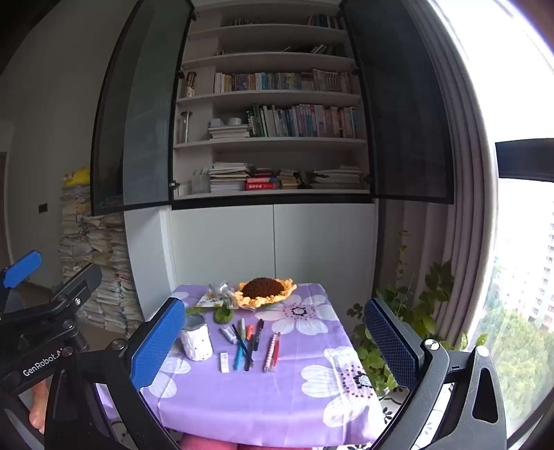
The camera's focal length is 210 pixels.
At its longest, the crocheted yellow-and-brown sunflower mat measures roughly 198 mm.
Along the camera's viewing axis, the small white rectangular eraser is 395 mm out.
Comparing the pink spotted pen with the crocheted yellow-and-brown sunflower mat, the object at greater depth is the crocheted yellow-and-brown sunflower mat.
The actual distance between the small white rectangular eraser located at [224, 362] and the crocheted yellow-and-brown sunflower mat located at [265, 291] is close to 271 mm.
